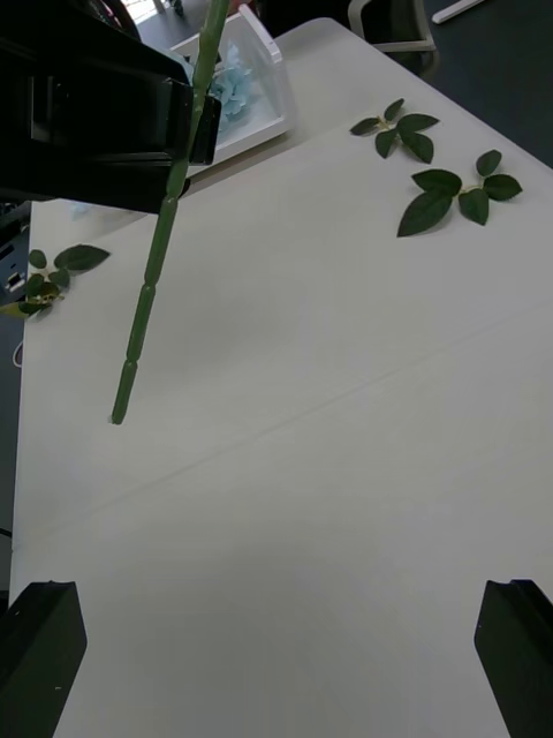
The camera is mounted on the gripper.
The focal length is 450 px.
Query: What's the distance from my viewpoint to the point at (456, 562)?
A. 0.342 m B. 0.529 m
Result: A
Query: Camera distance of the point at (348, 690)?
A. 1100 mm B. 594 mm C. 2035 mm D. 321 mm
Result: D
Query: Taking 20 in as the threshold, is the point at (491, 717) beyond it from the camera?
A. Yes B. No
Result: B
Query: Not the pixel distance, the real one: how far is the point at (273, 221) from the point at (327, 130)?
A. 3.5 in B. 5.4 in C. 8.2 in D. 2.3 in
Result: C
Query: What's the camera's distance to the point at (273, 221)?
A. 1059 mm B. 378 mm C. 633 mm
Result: C
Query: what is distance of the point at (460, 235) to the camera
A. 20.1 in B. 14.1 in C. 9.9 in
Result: A
